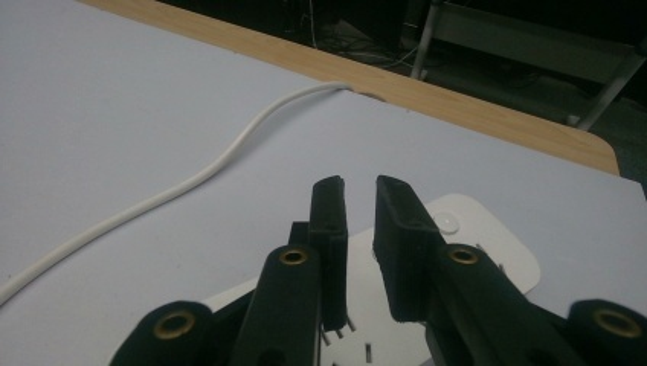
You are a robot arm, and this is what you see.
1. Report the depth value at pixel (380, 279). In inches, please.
6.4
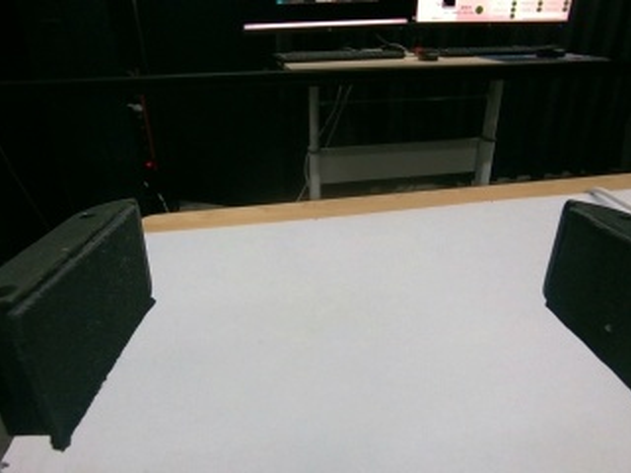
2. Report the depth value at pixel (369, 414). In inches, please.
8.7
